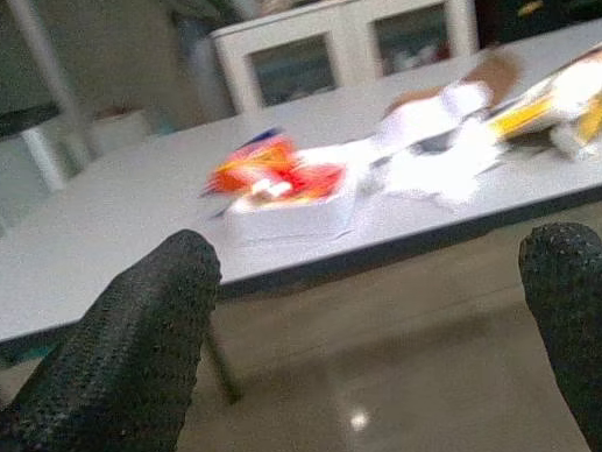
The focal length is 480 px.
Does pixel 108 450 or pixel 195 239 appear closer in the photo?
pixel 108 450

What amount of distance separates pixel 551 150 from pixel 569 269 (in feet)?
1.399

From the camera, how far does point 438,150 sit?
478 millimetres

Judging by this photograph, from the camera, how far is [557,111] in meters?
0.407

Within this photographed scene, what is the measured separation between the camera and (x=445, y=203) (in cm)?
41.3

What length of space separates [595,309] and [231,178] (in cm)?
40.8

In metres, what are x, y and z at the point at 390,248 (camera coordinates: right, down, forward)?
(0.073, 0.018, 0.385)

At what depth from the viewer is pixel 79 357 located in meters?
0.065

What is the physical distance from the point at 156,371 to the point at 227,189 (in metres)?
0.405

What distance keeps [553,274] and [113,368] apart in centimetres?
7.5

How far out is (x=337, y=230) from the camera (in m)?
0.410

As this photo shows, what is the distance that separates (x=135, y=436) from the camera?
0.222ft

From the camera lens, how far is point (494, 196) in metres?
0.397

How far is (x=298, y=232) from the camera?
419mm

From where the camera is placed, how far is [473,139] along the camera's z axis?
46.1 centimetres

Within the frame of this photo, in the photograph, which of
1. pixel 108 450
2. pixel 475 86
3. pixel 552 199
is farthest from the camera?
pixel 475 86

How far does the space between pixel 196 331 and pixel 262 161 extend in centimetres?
37.2

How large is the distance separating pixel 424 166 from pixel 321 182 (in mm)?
112

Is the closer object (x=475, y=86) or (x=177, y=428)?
(x=177, y=428)

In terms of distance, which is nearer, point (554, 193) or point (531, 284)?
point (531, 284)

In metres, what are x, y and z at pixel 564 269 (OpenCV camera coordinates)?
(0.047, 0.008, 0.082)

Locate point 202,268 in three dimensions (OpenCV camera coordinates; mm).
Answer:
(-19, 8, 94)

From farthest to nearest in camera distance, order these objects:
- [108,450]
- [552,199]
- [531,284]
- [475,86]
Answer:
[475,86] → [552,199] → [531,284] → [108,450]
